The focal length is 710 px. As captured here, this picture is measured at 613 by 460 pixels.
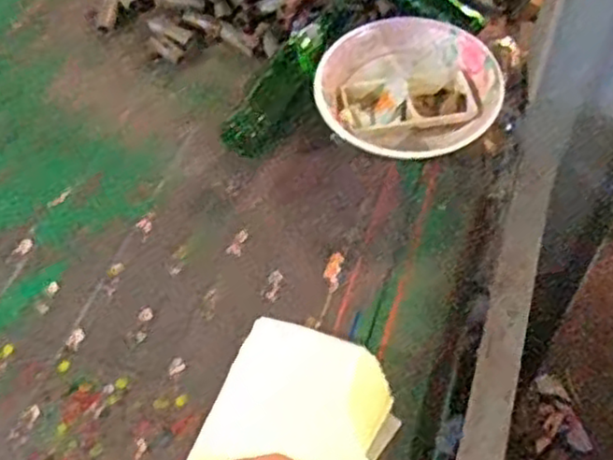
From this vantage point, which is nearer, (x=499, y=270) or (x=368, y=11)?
(x=499, y=270)

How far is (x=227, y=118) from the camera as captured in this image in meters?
0.808

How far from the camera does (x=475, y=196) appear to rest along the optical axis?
737 mm

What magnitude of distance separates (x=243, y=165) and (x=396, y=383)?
30.0 cm

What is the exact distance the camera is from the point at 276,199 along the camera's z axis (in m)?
0.755

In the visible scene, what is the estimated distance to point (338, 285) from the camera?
695 millimetres

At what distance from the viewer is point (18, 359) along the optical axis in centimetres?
66.0

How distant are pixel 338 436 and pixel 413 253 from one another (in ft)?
0.700

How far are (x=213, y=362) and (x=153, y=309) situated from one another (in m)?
0.083

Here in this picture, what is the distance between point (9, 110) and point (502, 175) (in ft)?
1.873

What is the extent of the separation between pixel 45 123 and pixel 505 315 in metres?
0.563

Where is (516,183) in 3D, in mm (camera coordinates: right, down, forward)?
(221, -49, 743)

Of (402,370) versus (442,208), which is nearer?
(402,370)

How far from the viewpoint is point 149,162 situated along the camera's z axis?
2.625 ft

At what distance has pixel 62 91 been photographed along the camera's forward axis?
2.857 feet

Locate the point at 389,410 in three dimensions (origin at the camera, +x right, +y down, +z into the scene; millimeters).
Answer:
(70, 153, 599)

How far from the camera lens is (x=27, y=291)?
2.300 ft

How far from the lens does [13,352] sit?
0.666 metres

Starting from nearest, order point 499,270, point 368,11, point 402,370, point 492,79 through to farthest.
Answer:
point 402,370 → point 499,270 → point 492,79 → point 368,11

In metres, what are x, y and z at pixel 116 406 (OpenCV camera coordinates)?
(-0.163, 0.152, 0.624)

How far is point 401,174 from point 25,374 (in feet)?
1.355

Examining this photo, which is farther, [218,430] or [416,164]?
[416,164]

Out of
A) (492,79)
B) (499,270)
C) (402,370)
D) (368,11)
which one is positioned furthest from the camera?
(368,11)
